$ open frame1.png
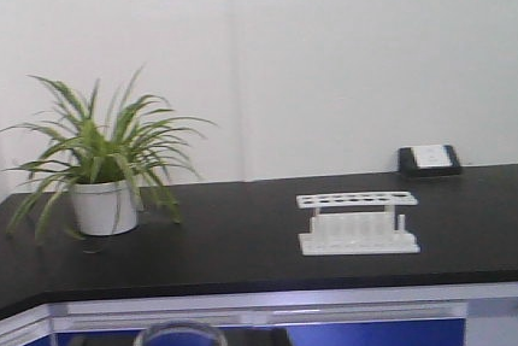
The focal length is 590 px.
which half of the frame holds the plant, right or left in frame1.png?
Left.
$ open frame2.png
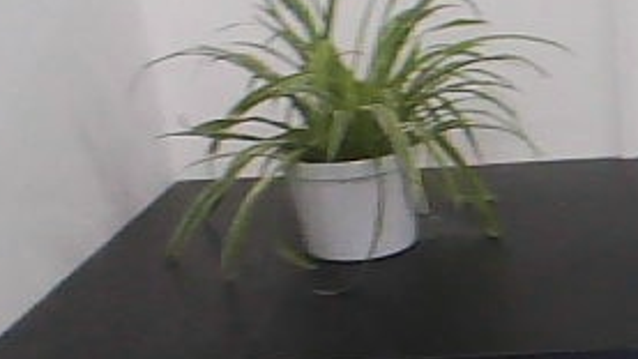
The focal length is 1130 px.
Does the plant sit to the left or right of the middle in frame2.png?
Right.
